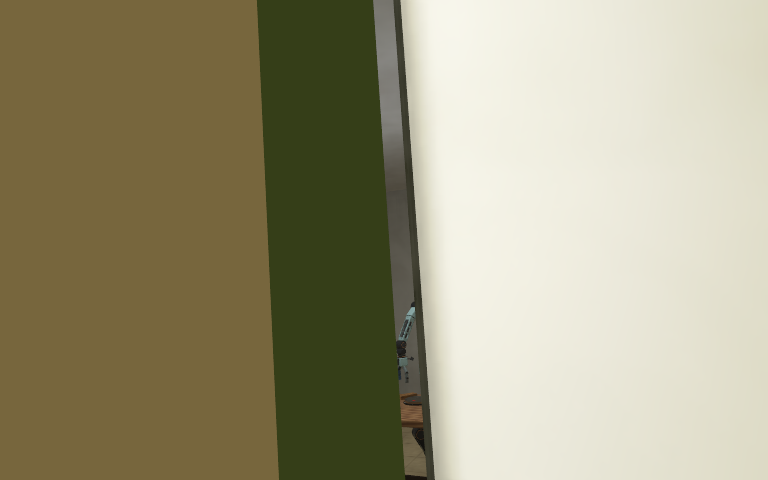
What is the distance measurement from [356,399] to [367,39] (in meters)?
0.249

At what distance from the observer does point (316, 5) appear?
364mm

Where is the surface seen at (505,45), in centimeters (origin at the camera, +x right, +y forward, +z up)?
(8.6, 35.4, 13.8)

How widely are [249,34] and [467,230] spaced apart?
0.722 feet

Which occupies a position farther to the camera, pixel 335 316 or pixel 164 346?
pixel 164 346

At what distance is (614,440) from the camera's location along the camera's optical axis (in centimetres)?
31.3

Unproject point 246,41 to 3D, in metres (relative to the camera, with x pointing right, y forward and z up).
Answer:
(-0.104, 0.377, 0.150)

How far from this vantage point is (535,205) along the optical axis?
340 millimetres

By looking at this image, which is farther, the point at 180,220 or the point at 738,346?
the point at 180,220

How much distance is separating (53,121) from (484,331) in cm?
44.0

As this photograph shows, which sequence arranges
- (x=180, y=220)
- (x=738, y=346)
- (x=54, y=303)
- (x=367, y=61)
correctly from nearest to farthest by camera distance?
(x=738, y=346), (x=367, y=61), (x=180, y=220), (x=54, y=303)

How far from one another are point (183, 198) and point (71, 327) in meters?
0.172

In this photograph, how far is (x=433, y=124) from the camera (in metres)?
0.374

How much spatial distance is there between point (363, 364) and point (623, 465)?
17.4 centimetres

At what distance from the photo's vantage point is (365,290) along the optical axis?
0.336m

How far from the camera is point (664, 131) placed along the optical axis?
31.0 cm

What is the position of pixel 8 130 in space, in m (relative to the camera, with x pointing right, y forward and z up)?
(-0.379, 0.504, 0.110)

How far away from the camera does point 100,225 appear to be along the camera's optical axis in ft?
1.435

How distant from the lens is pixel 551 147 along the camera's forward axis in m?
0.338

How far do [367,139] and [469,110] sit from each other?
8.1cm

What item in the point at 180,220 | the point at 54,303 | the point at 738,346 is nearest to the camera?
the point at 738,346

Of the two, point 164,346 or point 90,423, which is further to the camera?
point 90,423

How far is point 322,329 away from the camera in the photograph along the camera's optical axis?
348 mm
